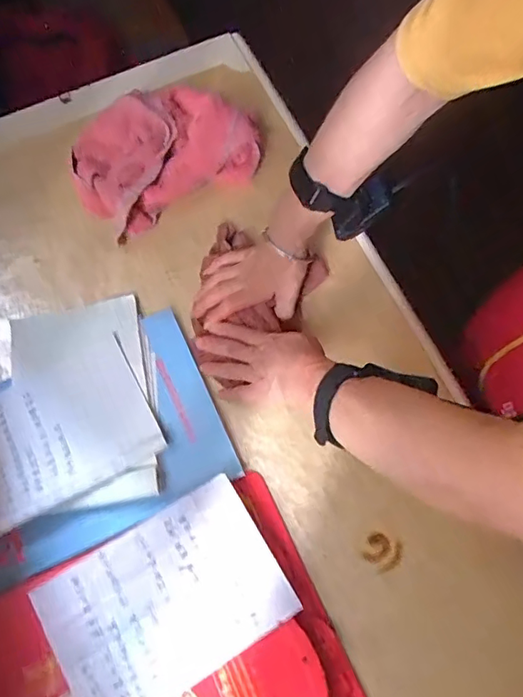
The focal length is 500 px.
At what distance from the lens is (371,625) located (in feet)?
1.57

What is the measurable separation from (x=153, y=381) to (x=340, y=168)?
297 mm

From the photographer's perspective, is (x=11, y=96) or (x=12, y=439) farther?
(x=11, y=96)

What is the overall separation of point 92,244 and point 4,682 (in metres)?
0.46

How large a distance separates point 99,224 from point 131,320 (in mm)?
141

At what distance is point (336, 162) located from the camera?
42.9 cm

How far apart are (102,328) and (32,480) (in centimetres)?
17.8

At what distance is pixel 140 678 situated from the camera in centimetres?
43.1

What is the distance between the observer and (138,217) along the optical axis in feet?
1.98

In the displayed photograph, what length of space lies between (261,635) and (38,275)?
46.3cm

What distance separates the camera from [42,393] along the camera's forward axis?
0.55 m

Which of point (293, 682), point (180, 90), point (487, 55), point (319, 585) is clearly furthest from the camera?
point (180, 90)

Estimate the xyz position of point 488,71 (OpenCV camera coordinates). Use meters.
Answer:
(0.140, -0.171, 0.308)

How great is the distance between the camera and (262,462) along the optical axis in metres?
0.53

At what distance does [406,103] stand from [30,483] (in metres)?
0.48

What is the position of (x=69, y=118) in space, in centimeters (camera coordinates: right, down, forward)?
(-26.9, -32.2, 69.8)

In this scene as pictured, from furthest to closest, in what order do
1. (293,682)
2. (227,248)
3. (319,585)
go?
(227,248)
(319,585)
(293,682)

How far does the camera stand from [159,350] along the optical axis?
0.57 m

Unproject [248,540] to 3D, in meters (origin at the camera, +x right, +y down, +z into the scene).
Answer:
(-0.013, 0.183, 0.475)

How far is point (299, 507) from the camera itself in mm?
501

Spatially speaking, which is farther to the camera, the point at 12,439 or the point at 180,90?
the point at 180,90

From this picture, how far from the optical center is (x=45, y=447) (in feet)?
1.72

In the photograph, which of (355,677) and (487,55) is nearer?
(487,55)
